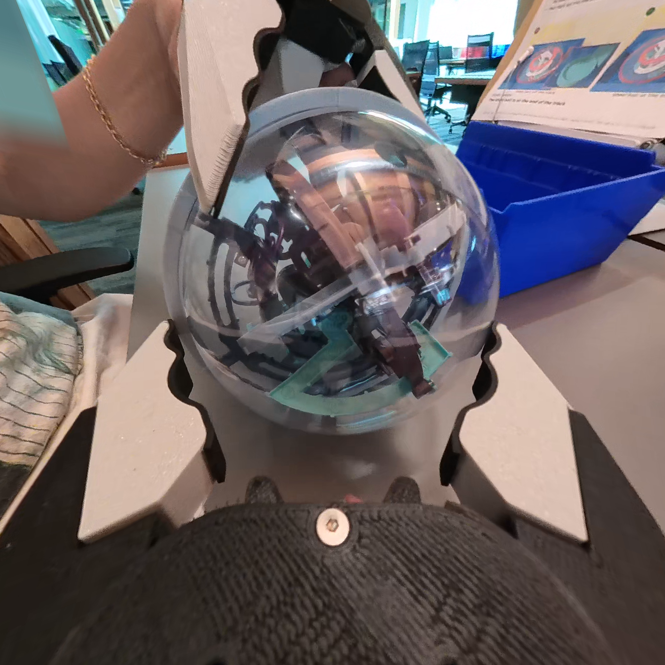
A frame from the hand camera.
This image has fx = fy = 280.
Looking through the camera, the point at (x=350, y=461) is about 174 millimetres away.
Looking through the camera, the point at (x=654, y=100) is about 279 millimetres away.
Looking through the camera, the point at (x=59, y=233) is about 2272 millimetres away.
